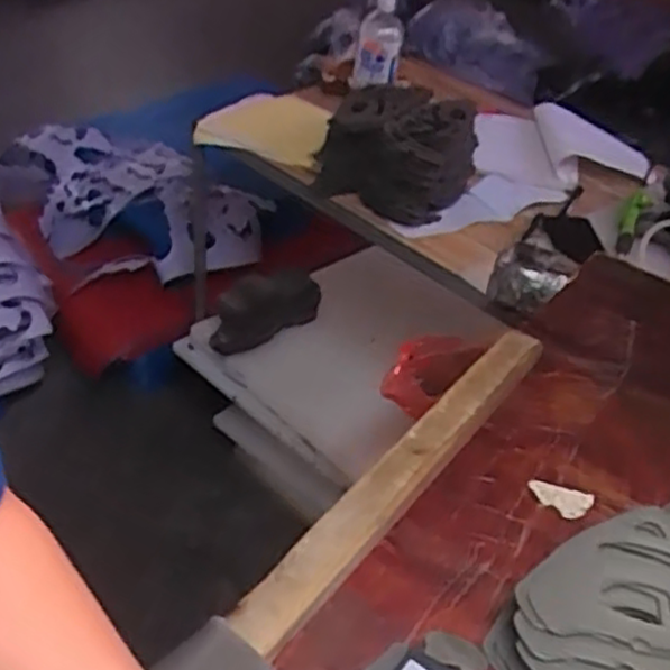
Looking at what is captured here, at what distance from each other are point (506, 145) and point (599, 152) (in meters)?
0.205

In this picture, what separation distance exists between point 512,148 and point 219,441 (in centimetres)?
81.7

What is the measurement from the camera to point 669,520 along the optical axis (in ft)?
1.750

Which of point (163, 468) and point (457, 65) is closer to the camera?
point (163, 468)

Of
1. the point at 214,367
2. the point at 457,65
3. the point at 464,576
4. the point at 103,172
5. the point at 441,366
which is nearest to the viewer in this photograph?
the point at 464,576

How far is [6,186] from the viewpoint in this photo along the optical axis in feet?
6.020

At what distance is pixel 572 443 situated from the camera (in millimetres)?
628

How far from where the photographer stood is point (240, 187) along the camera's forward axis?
5.915ft

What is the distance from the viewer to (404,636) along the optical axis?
497 mm

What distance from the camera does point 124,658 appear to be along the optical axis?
35.3 cm

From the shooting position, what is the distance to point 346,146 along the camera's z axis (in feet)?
3.948

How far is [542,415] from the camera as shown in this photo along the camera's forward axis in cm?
66.2

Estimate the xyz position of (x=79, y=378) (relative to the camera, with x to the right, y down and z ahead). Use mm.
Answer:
(-518, 88, 1641)

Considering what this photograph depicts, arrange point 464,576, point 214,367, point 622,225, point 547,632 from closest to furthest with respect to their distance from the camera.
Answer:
point 547,632, point 464,576, point 622,225, point 214,367

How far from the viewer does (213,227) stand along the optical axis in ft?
5.790

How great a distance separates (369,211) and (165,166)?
0.744 metres

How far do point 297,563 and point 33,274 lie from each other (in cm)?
118.6

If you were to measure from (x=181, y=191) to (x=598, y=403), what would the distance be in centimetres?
118.8

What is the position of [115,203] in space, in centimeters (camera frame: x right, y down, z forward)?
(-48.0, -28.7, 176.0)

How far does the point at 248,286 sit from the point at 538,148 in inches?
22.76

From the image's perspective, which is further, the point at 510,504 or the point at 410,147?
the point at 410,147

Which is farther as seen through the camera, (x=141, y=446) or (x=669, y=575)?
(x=141, y=446)

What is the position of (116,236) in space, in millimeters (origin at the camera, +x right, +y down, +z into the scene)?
(-473, -214, 1743)
